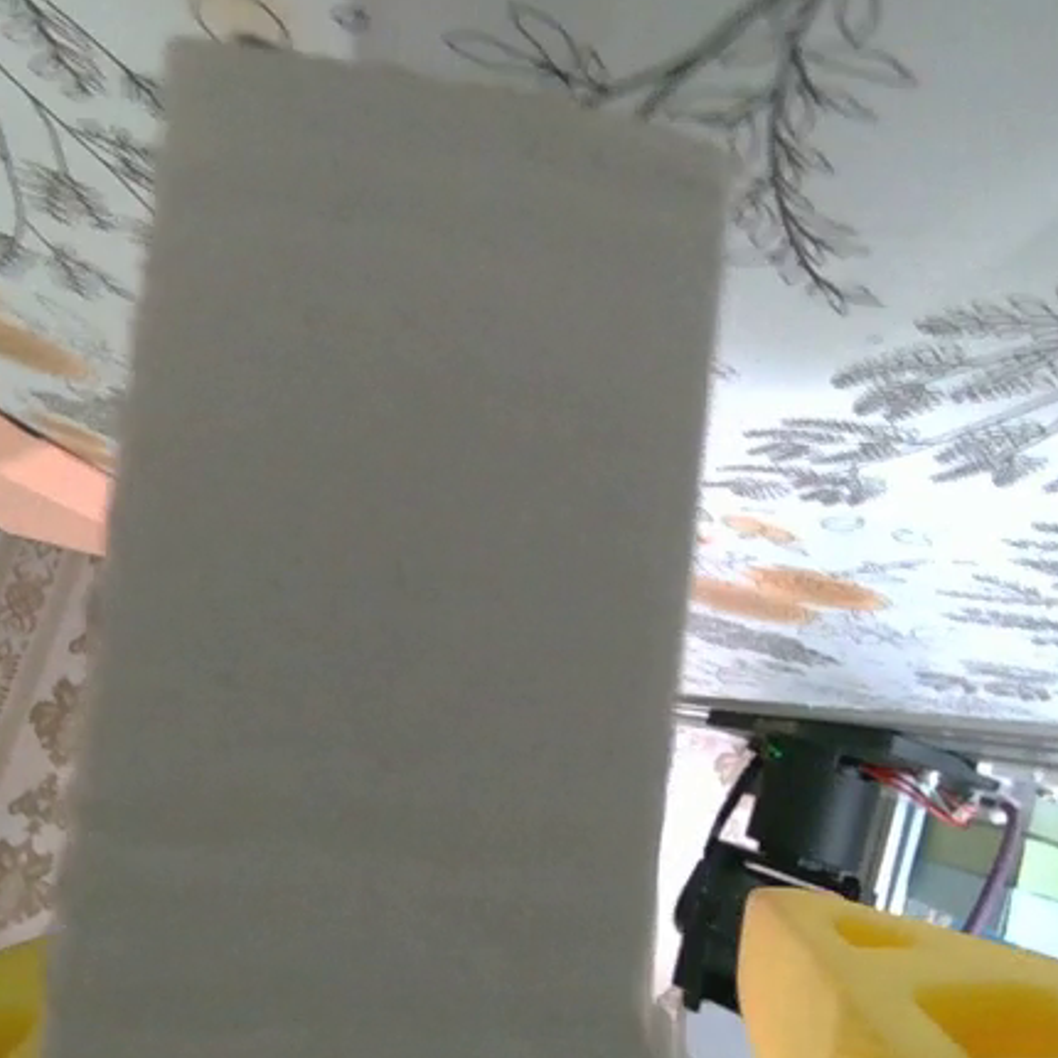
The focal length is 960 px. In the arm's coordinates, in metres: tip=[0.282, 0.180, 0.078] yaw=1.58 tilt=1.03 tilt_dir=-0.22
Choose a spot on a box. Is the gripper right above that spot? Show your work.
Box: at (412, 621)
Spot straight below the gripper: (698, 288)
Gap right in the picture ≈ -0.013 m
Gap up in the picture ≈ 0.045 m (as if seen from straight overhead; perspective puts the point's pixel below the landing spot)
Picture right, in the arm's axes = (cos(yaw), sin(yaw)) = (cos(1.58), sin(1.58)) = (-0.009, 1.000)
Picture up, in the arm's axes = (-sin(yaw), cos(yaw)) = (-1.000, -0.009)
Move = gap right * picture right + gap up * picture up = -0.013 * (-0.009, 1.000) + 0.045 * (-1.000, -0.009) = (-0.045, -0.013) m
Goal = tip + move = (0.282, 0.180) + (-0.045, -0.013) = (0.237, 0.167) m
Distance to move = sqrt((-0.045)^2 + (-0.013)^2) = 0.047 m
Lined up (within 0.02 m)? 0.047 >= 0.02, so no
